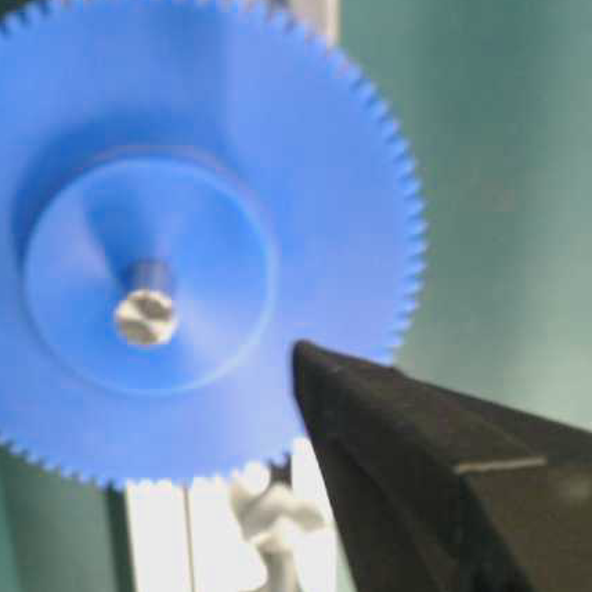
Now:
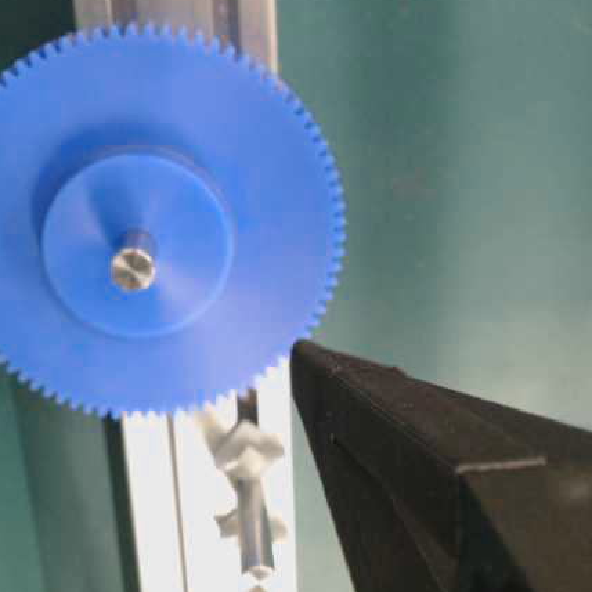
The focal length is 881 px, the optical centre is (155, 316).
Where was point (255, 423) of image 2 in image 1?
[288, 488]
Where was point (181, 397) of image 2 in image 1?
[203, 468]
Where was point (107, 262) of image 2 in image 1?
[111, 306]
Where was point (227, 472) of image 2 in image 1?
[255, 544]
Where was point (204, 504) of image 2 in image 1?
[224, 574]
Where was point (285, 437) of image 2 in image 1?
[324, 504]
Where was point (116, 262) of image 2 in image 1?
[124, 309]
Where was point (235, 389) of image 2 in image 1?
[270, 455]
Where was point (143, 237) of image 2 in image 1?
[158, 271]
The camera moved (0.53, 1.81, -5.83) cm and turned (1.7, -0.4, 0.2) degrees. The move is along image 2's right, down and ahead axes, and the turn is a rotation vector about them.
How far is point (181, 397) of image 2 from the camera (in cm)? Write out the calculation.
Match in image 1: (203, 468)
Lens distortion: small
Without the rotation = (203, 468) rotated by (-1.7, 0.4, -0.2) degrees = (210, 495)
Parallax in y = 495 - 397 = 98 px
Pixels from centre = 495 - 316 = 179 px
Depth = (focal length × move down - pixels from centre × move ahead) / parallax = (881 × 1.81 - 179 × (-5.83)) / 98 = (1594.61 - (-1043.57)) / 98 = 2638.18 / 98 = 26.9 cm
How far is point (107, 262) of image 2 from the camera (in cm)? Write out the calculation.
Match in image 1: (111, 306)
Lens distortion: small
Without the rotation = (111, 306) rotated by (-1.7, 0.4, -0.2) degrees = (117, 332)
Parallax in y = 332 - 262 = 70 px
Pixels from centre = 332 - 316 = 16 px
Depth = (focal length × move down - pixels from centre × move ahead) / parallax = (881 × 1.81 - 16 × (-5.83)) / 70 = (1594.61 - (-93.28)) / 70 = 1687.89 / 70 = 24.1 cm
